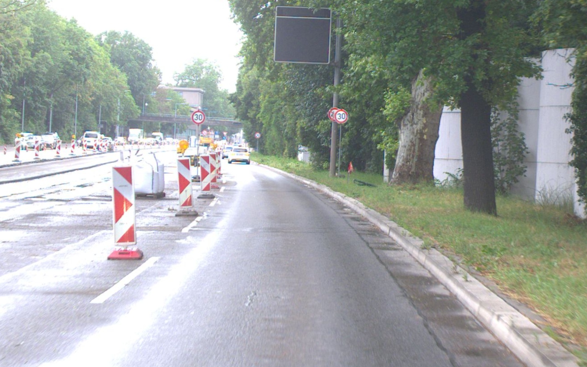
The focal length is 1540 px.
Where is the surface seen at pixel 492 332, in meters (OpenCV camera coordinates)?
(1.65, 1.22, 12.73)

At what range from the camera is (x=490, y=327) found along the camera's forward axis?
13.1 meters

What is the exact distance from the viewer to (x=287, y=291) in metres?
16.0

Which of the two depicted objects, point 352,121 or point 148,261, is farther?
point 352,121

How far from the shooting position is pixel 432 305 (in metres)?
14.7

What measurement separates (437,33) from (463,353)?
19477 mm

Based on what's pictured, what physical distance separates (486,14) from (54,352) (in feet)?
71.8

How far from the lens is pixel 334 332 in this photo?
12530mm

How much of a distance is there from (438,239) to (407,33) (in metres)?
9.92

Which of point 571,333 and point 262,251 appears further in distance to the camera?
point 262,251

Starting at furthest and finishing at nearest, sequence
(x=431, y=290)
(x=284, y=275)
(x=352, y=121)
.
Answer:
1. (x=352, y=121)
2. (x=284, y=275)
3. (x=431, y=290)

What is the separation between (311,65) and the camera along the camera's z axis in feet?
242

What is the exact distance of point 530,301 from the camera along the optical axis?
13.9 metres

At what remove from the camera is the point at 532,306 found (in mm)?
13444

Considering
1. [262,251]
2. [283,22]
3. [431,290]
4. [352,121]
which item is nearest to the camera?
[431,290]

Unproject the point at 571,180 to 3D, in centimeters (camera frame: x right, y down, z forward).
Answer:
(732, -9, 4042)

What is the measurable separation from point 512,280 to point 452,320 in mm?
2735

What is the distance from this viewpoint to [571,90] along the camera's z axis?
40495 mm

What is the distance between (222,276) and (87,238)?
6.88 metres

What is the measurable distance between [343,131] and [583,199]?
37490mm

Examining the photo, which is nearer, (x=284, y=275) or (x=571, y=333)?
(x=571, y=333)

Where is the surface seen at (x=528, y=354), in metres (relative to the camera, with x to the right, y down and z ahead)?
(1.71, 1.23, 11.16)

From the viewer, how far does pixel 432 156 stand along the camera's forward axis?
45.0m
